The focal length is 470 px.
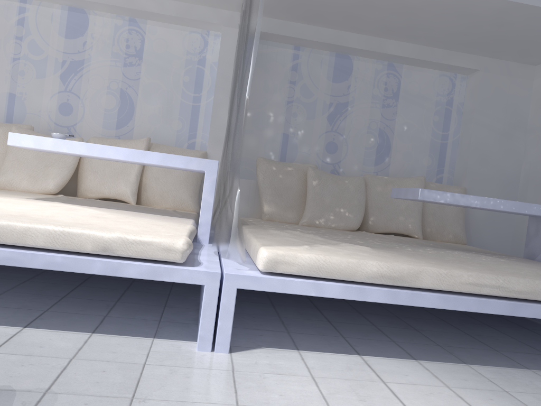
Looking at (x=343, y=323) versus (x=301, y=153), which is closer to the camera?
(x=343, y=323)

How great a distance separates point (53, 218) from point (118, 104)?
2.16m

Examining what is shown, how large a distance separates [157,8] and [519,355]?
131 inches

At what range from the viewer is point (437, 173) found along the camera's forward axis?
4.18m

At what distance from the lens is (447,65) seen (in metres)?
3.97

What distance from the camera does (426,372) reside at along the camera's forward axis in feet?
5.93

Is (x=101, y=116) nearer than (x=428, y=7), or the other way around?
(x=428, y=7)

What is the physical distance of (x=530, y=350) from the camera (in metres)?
2.33

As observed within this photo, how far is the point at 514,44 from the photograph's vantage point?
364 centimetres

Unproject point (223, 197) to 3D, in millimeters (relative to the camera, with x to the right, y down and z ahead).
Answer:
(-225, -24, 2229)

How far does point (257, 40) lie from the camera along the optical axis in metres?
1.72

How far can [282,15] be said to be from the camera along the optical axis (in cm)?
365

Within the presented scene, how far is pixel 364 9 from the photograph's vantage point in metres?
3.34

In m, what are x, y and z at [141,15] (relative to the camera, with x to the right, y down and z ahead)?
(-1.02, -1.49, 3.71)

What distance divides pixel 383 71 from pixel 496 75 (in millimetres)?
955

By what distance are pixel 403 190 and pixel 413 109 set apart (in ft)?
4.95

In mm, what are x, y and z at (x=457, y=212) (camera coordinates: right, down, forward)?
(1539, 76, 3860)

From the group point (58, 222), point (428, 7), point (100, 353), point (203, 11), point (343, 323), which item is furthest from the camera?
point (203, 11)

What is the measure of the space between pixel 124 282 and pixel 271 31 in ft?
7.44

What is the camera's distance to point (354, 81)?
4.05 m

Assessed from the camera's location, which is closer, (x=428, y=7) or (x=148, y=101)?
(x=428, y=7)

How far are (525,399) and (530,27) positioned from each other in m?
2.68

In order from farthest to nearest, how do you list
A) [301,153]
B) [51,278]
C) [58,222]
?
[301,153] → [51,278] → [58,222]
